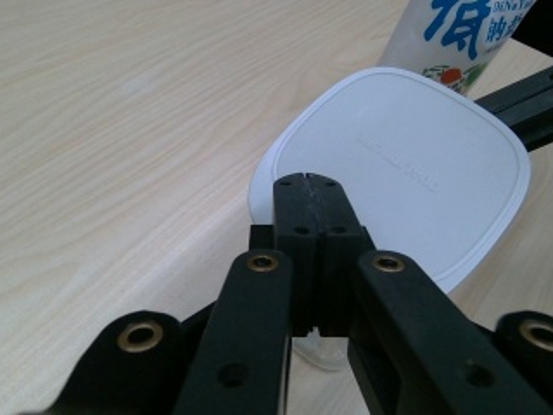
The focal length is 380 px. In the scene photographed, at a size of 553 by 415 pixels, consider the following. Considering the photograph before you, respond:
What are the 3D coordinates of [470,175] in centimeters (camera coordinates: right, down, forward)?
(5.8, -0.9, 11.0)

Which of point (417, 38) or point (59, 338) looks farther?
point (417, 38)

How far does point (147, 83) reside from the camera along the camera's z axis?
1.048 feet

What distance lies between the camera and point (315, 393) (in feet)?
0.641

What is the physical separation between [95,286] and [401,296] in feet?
0.649

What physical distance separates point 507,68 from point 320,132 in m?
0.382

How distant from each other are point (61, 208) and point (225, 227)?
106mm

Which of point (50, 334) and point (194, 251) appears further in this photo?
point (194, 251)

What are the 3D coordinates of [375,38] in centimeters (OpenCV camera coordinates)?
(10.8, -18.3, 40.5)

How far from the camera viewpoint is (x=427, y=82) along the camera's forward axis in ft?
0.419

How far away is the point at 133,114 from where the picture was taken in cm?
29.6

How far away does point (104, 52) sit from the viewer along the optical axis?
1.105ft

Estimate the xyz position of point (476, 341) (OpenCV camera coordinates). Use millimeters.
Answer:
(30, 20, 55)

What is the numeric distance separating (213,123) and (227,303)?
0.254 metres

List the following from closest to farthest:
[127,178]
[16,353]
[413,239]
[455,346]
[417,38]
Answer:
[455,346], [413,239], [16,353], [417,38], [127,178]

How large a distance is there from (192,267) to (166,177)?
73mm

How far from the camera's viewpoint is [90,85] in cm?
31.1

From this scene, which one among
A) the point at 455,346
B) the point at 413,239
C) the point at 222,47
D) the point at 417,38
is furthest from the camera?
the point at 222,47

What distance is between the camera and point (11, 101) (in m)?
0.290

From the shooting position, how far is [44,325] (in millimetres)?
200

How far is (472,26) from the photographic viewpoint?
0.713 ft

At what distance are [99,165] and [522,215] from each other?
0.316 metres

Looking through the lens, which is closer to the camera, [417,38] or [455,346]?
[455,346]
